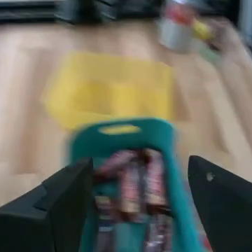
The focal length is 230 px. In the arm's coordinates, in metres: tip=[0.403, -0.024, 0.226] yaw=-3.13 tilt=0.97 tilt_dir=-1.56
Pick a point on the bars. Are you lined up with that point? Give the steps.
Bars: at (135, 183)
Going straight down, the gripper lands at: (131, 243)
Gap right in the picture ≈ 0.006 m
Gap up in the picture ≈ 0.069 m
Picture right, in the arm's axes = (cos(yaw), sin(yaw)) = (cos(-3.13), sin(-3.13)) = (-1.000, -0.012)
Picture up, in the arm's axes = (-sin(yaw), cos(yaw)) = (0.012, -1.000)
Move = gap right × picture right + gap up × picture up = 0.006 × (-1.000, -0.012) + 0.069 × (0.012, -1.000) = (-0.005, -0.069) m
New position = tip + move = (0.403, -0.024) + (-0.005, -0.069) = (0.398, -0.093) m
Distance to move = √((-0.005)² + (-0.069)²) = 0.069 m
Lined up (within 0.02 m)? 0.069 ≥ 0.02, so no
